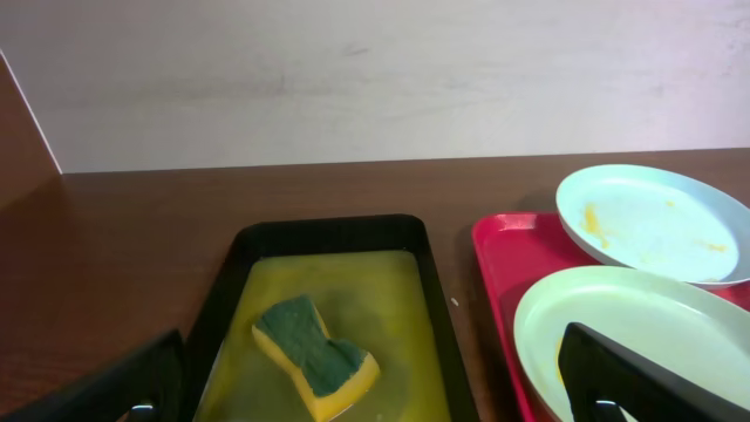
Of the two upright gridlines in a rule-of-thirds overlay, which one, left or right, is closer to the pale mint round shallow plate located at column 652, row 222? Format: JSON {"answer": "right"}
Stitching this image onto the left end of a panorama, would the tray located at column 524, row 246 sit nearer the stitch line than the far edge? Format: JSON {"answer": "yes"}
